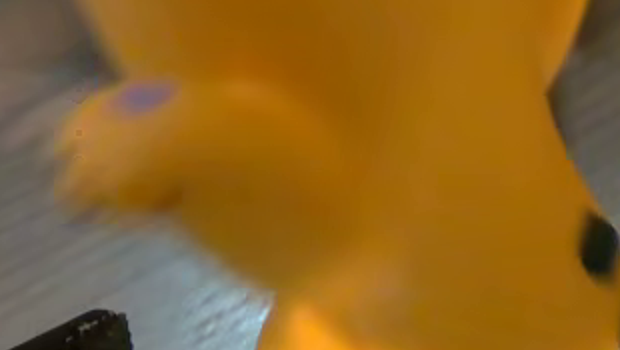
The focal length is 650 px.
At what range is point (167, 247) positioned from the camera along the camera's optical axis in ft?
0.506

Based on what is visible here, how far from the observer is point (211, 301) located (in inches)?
6.19

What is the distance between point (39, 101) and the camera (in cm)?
14.6

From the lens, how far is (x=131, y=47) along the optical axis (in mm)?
137

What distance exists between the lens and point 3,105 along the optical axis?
14.7 cm

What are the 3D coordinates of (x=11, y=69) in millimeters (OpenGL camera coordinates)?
(-60, 22, -145)

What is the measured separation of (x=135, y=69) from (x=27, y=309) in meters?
0.063

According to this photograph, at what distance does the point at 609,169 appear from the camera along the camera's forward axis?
0.137 metres

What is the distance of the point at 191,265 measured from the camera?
6.10 inches

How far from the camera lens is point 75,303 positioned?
16.1 cm

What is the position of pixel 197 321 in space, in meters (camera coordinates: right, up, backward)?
(-0.025, -0.033, -0.159)

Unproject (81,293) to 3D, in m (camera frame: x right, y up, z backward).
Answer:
(-0.050, -0.026, -0.160)

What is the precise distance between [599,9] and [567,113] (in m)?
0.023

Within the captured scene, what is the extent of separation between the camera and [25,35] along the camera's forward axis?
0.466ft
